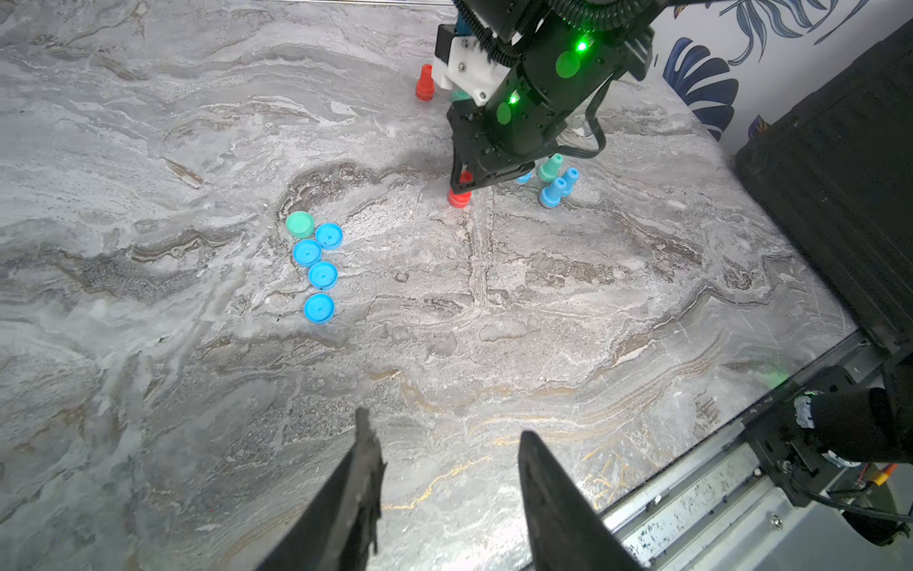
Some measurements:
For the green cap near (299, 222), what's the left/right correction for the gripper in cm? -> left 15 centimeters
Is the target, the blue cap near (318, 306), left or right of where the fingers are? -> left
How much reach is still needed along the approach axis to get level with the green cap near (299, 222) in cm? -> 25 centimeters
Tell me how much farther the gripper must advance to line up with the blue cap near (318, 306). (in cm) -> 19 centimeters
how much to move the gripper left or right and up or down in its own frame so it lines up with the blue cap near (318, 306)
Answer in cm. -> left 12 centimeters; down 7 centimeters
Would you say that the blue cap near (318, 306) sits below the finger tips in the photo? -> no
